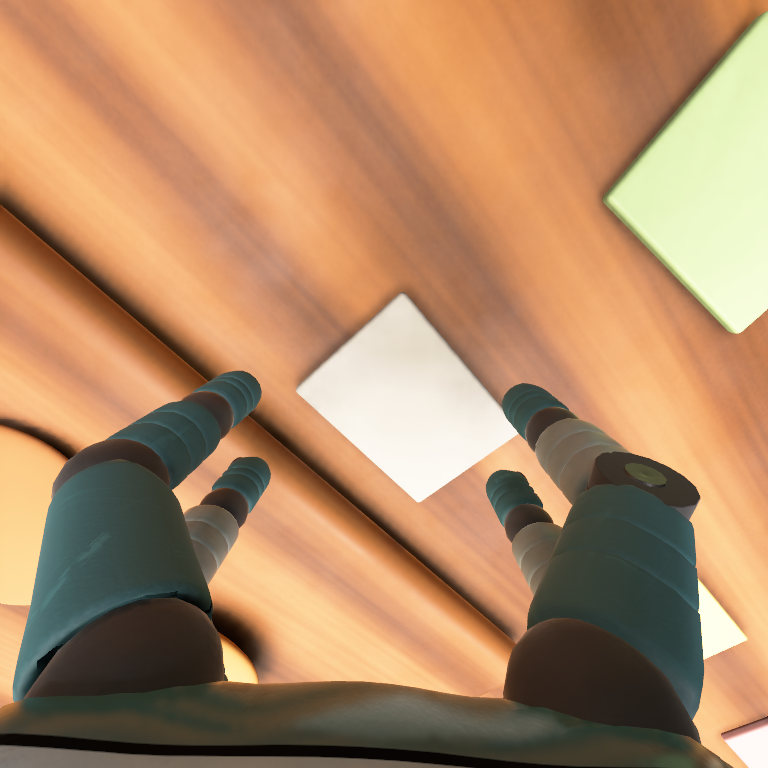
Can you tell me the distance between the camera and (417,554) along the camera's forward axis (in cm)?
21.0

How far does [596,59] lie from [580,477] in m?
0.148

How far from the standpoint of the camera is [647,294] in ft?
0.495

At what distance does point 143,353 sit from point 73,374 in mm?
28

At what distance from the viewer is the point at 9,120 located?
0.401 feet

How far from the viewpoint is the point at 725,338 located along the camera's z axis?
15.9 centimetres

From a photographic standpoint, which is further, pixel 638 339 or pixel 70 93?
pixel 638 339

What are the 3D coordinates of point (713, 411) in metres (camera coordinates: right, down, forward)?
(0.174, 0.015, 0.175)

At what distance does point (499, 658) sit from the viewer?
0.705ft

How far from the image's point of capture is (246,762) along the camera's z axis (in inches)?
0.98

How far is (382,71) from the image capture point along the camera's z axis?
11.9cm

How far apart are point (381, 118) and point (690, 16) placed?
0.112m

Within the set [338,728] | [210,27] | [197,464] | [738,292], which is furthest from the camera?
[738,292]

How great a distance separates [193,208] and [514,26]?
135 mm

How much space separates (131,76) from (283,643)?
284mm

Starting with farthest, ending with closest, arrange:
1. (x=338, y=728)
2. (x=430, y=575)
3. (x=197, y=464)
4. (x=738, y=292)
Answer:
(x=430, y=575), (x=738, y=292), (x=197, y=464), (x=338, y=728)

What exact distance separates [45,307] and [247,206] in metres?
0.085

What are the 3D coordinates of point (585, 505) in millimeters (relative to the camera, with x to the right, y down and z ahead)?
(38, 23, 63)

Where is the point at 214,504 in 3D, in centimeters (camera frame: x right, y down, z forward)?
(-5.5, 3.9, 10.7)

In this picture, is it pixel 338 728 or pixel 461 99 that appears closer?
pixel 338 728

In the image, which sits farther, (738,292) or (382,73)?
(738,292)

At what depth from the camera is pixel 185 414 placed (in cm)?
8.5

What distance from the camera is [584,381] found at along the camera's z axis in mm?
167
